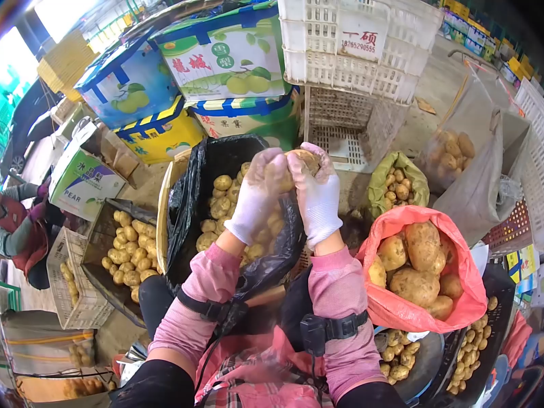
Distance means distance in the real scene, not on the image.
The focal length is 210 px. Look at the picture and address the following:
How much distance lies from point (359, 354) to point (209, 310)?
250 millimetres

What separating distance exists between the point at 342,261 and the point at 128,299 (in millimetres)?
861

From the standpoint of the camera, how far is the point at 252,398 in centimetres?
20.4

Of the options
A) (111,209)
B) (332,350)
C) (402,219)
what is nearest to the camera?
(332,350)

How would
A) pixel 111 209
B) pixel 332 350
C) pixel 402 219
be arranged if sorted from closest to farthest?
pixel 332 350
pixel 402 219
pixel 111 209

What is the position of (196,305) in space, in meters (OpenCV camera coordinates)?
(-0.119, 0.159, 0.286)

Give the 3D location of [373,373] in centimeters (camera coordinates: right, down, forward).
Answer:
(15.3, 24.2, 20.2)

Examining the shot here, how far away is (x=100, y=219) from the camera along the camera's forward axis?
0.800 metres

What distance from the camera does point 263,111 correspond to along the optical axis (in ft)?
2.495

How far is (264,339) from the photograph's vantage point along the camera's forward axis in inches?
22.11

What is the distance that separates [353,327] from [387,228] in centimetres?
22.4

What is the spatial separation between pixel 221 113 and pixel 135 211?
0.550 meters

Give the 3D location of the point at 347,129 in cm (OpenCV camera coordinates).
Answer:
(40.5, -40.6, 103.2)

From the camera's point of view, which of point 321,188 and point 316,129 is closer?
point 321,188

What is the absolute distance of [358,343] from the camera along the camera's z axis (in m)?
0.247

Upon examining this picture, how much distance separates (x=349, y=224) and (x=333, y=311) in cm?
57.5

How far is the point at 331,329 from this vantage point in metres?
0.266

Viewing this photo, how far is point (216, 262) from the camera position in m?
0.295

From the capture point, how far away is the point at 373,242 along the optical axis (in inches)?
12.75

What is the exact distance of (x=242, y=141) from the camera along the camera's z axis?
61.8cm

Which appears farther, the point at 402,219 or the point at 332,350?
the point at 402,219

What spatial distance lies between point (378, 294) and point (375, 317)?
95 millimetres
